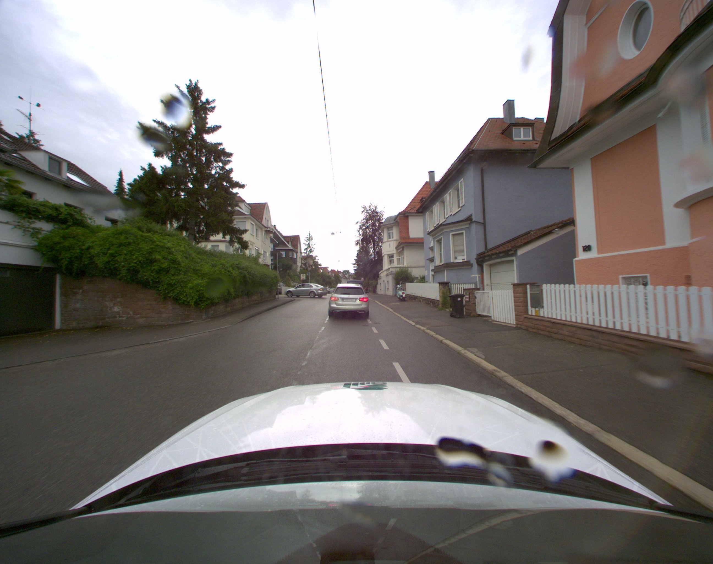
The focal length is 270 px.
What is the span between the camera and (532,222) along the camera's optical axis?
14023mm

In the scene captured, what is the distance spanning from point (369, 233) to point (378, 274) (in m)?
6.39

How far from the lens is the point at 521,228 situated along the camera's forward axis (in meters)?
14.0

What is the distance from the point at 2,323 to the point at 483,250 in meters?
19.1

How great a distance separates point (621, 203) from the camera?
663 centimetres

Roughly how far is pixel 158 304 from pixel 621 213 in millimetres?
15311

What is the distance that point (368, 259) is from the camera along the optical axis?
42.8 m

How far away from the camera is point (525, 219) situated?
14020 mm

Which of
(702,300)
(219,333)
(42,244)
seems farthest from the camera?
(42,244)

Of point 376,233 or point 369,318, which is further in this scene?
point 376,233

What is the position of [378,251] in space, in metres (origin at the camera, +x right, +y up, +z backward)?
(2.52, 4.27, -39.68)

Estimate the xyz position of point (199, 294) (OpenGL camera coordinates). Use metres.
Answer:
(-6.34, -0.53, -10.47)

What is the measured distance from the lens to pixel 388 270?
3046 centimetres

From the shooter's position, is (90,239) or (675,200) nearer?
(675,200)

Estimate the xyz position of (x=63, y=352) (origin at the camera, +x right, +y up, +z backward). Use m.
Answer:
(-6.63, -1.58, -5.94)

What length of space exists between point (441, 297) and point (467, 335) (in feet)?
21.8

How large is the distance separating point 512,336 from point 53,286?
16077mm

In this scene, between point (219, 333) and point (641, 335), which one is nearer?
point (641, 335)

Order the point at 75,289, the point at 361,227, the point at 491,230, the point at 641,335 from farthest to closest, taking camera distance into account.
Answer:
1. the point at 361,227
2. the point at 491,230
3. the point at 75,289
4. the point at 641,335

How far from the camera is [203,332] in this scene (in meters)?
8.18

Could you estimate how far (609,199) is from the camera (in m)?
6.91

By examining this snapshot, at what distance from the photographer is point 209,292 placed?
1069 centimetres

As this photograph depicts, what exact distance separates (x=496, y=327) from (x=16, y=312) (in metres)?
15.8
